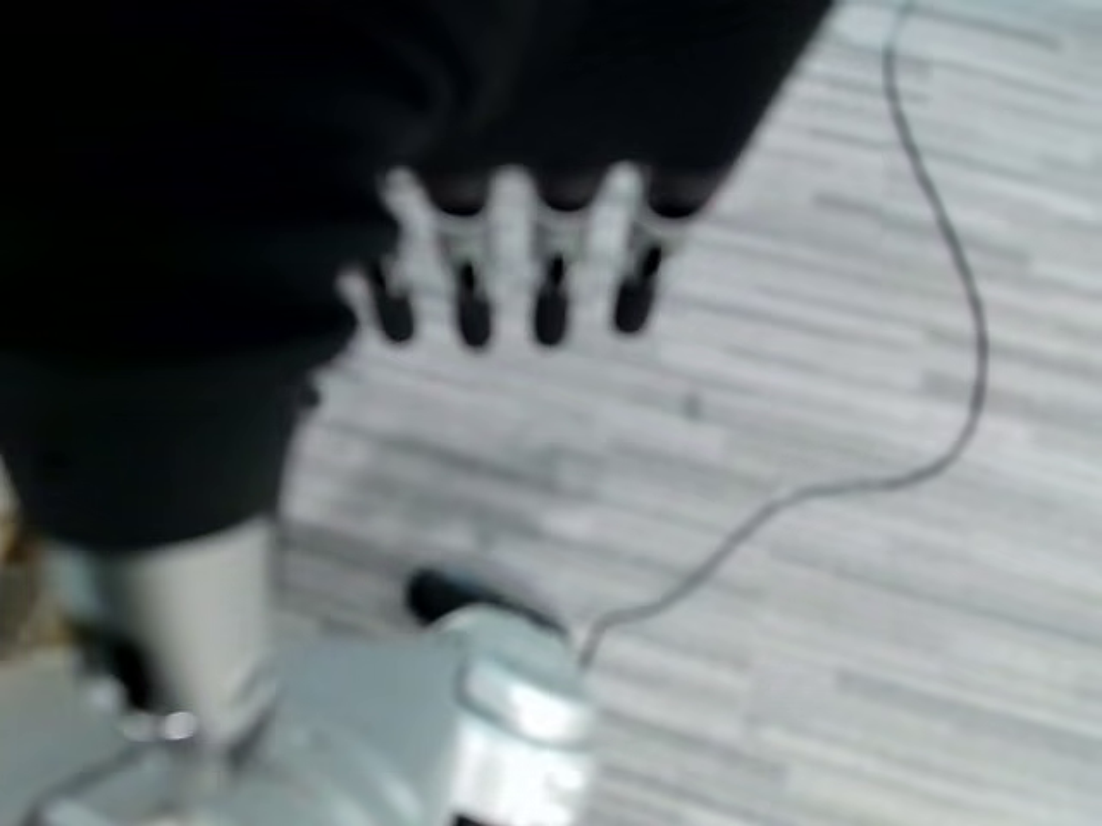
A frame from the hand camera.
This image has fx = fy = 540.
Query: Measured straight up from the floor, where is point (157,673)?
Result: Approximately 19.4 inches.
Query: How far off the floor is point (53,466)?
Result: Approximately 20.9 inches.
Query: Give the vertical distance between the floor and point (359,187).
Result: Approximately 21.8 inches.
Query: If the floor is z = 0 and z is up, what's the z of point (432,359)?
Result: Approximately 0.0 inches.
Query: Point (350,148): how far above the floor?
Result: Approximately 22.0 inches.
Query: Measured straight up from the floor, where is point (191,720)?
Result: Approximately 18.9 inches.
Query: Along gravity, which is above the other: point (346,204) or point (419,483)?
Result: Point (346,204).
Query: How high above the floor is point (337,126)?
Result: Approximately 22.1 inches.
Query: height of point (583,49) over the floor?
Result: Approximately 22.0 inches.
